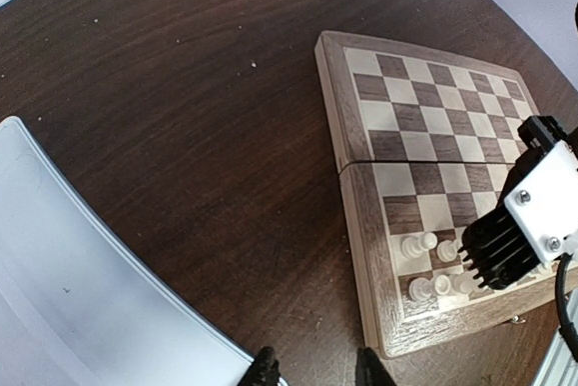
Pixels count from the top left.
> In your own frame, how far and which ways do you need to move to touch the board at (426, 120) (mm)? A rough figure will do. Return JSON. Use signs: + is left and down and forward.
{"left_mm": -98, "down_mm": -23, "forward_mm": 227}
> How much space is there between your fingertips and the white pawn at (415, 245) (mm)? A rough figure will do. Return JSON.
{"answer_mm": 161}
